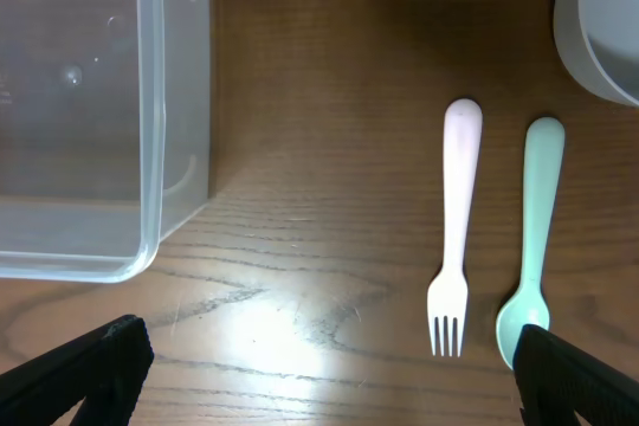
is it lined up with the container at (170, 142) within 4 cm or not
No
Does aligning the hand with the white bowl at (638, 53) involve moving right?
Yes
Along the direction of approach, how far does the container at (170, 142) lie ahead of the tips? In cm, please. Round it.
About 16 cm
